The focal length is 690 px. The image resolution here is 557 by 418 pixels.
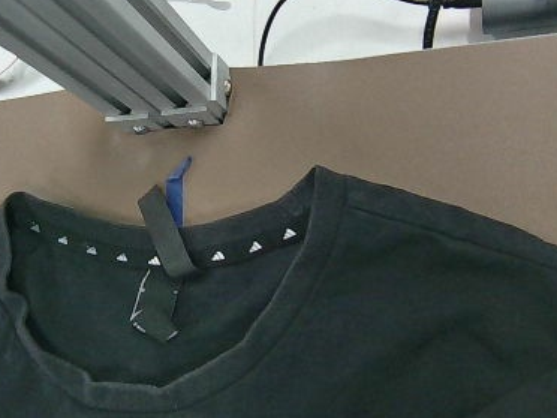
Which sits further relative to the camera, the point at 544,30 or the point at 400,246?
the point at 544,30

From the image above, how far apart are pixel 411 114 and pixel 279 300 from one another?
113 millimetres

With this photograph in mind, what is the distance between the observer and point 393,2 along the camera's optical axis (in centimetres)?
47.6

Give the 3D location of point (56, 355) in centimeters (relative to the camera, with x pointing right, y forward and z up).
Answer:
(-12.1, 36.8, -8.0)

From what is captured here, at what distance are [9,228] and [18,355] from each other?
0.07 m

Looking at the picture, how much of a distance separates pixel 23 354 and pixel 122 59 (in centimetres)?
18.2

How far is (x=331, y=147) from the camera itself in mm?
358

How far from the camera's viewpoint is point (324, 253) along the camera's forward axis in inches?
13.31

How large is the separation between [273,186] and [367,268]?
6.6 centimetres

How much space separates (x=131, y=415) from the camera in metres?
0.35

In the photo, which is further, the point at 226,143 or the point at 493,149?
the point at 226,143

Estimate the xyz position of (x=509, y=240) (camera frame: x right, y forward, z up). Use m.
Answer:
(0.103, 0.320, -0.014)

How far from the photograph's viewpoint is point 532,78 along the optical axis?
339 mm

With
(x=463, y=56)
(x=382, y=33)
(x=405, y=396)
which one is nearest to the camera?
(x=405, y=396)

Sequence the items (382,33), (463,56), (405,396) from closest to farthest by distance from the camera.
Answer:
(405,396) < (463,56) < (382,33)

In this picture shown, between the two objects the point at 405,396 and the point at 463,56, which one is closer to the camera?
the point at 405,396

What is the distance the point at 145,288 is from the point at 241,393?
0.07m

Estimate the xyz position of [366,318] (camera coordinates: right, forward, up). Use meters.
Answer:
(0.041, 0.333, -0.052)

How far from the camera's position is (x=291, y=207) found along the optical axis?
35.2cm

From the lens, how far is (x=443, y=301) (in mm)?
325

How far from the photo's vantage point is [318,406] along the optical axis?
1.086ft

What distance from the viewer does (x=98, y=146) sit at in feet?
1.29

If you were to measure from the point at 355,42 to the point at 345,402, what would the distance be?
0.25m
